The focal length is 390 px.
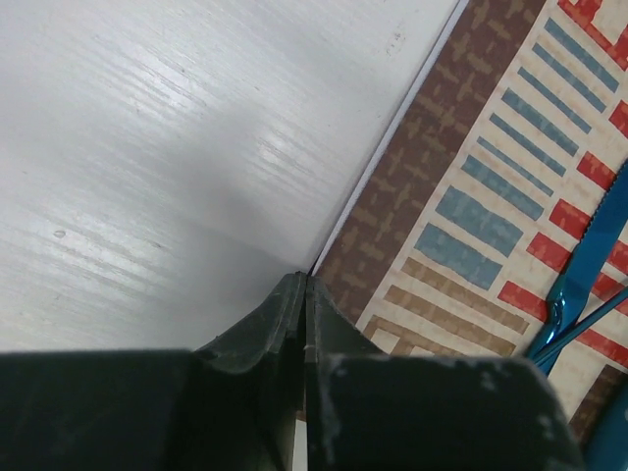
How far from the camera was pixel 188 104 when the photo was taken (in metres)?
0.129

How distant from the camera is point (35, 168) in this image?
0.403 feet

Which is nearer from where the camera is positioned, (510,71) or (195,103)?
(195,103)

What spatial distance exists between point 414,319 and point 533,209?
7.3 centimetres

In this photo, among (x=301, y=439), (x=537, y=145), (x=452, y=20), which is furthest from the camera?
(x=537, y=145)

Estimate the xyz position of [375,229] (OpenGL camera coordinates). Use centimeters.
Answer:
(2.8, 0.7, -15.6)

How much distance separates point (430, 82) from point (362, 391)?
143 millimetres

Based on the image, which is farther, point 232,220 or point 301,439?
point 232,220

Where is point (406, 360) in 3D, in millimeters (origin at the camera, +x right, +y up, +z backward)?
(9, -10, -34)

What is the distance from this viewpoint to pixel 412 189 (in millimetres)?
156

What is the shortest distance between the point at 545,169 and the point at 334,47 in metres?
0.107

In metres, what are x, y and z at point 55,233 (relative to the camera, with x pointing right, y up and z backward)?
(-0.083, 0.005, -0.128)

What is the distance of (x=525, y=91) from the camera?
15.5 centimetres

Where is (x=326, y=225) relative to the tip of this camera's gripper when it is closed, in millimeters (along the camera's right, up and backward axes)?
(12, 24, -1)

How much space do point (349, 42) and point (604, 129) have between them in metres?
0.125

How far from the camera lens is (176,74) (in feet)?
0.414

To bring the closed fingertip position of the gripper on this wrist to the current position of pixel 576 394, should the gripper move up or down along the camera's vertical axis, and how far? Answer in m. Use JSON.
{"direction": "down", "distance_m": 0.063}

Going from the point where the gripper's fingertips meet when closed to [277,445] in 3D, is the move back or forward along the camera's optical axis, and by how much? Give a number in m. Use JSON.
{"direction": "back", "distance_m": 0.077}

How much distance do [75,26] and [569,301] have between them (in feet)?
0.750

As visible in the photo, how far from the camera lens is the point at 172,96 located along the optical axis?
127mm

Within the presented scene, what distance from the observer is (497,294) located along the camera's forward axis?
177mm

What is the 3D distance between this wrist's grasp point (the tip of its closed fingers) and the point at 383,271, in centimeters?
3.9

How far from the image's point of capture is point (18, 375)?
34mm

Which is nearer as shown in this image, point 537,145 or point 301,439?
point 301,439

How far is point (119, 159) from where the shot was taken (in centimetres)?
12.8

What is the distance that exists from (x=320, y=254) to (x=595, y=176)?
136 millimetres

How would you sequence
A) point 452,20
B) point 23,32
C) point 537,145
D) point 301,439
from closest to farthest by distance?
1. point 301,439
2. point 23,32
3. point 452,20
4. point 537,145
